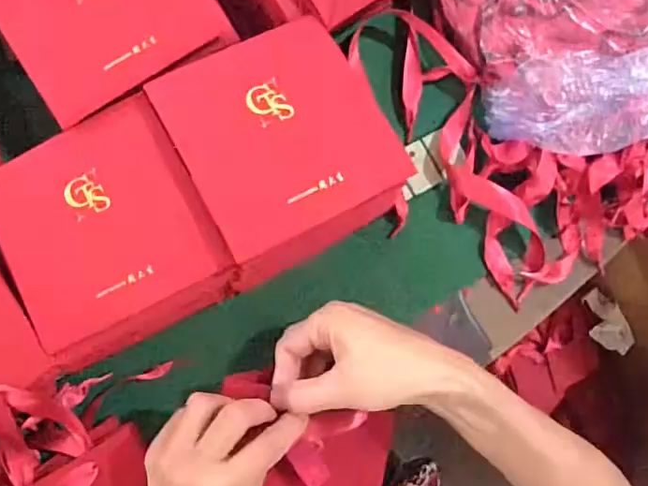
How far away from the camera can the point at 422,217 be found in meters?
0.480

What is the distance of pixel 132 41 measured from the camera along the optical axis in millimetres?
377

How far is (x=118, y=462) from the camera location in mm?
380

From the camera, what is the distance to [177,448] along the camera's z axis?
1.039ft

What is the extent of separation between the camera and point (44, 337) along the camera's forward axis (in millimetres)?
350

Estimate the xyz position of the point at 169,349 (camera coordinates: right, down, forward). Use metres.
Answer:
(-0.122, 0.085, 0.443)

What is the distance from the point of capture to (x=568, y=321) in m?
0.835

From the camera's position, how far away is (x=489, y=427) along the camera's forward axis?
0.357 meters

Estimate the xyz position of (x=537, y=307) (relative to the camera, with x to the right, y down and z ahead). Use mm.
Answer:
(191, 52, 482)

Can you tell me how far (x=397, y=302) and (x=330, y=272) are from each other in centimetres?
6.0

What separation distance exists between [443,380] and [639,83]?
10.87 inches

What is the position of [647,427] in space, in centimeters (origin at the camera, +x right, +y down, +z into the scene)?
(58.4, 29.0, 84.9)

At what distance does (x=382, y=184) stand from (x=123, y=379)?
24.7 centimetres

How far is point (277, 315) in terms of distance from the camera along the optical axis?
17.93 inches

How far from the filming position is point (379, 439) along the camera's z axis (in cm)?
43.8
